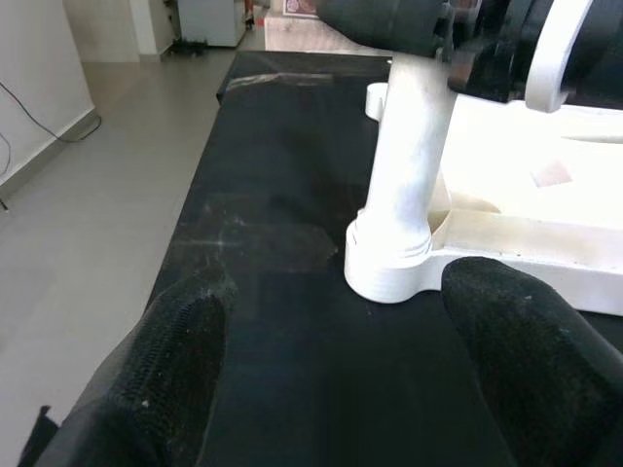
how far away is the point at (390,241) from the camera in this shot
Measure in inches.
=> around 10.4 in
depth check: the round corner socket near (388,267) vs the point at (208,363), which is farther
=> the round corner socket near (388,267)
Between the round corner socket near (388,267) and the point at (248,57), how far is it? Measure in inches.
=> around 25.6 in
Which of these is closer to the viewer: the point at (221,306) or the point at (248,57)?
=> the point at (221,306)
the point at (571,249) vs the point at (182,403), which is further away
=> the point at (571,249)
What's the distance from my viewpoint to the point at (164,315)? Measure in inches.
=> around 2.9 in
